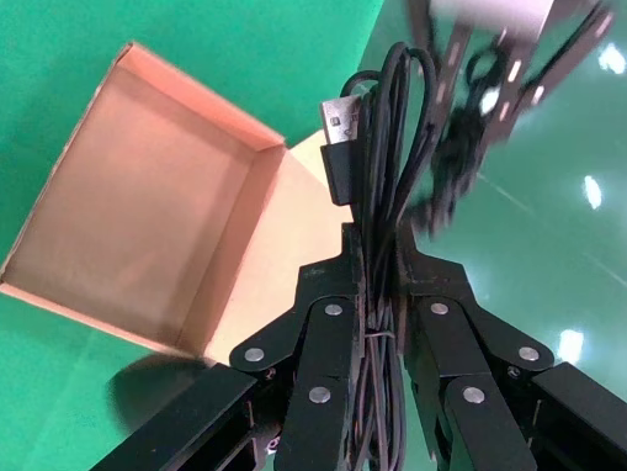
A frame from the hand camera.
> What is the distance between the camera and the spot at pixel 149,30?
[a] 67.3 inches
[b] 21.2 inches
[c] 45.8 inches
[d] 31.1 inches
b
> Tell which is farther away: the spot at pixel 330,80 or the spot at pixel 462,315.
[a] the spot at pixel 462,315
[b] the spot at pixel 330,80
b
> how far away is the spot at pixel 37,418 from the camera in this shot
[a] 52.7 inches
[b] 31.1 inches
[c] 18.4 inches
c
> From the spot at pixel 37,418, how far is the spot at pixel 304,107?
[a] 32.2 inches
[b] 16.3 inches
b
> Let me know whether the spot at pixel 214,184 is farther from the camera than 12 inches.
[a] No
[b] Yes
b
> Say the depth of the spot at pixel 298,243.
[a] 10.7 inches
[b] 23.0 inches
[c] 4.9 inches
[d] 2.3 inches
b
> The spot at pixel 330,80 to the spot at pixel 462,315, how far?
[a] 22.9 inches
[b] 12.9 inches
a
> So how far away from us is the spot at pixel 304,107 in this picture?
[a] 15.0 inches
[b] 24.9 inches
b
